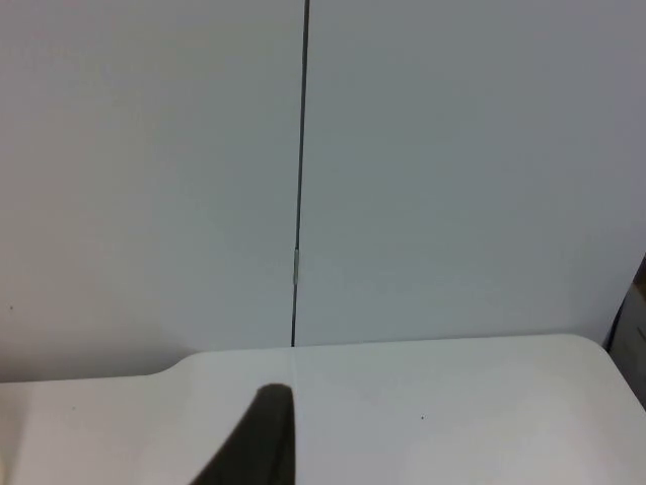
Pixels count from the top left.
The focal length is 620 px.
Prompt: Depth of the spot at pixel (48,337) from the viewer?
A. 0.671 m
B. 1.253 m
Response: A.

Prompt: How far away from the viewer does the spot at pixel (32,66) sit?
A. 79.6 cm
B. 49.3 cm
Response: B.

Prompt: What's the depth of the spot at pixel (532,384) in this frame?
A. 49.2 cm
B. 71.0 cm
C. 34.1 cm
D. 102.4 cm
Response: B.

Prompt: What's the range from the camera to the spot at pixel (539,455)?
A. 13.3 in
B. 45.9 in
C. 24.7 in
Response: C.

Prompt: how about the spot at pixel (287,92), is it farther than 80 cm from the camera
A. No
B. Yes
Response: A.

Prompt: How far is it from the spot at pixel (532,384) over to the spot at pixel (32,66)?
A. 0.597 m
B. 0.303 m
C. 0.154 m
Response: A.

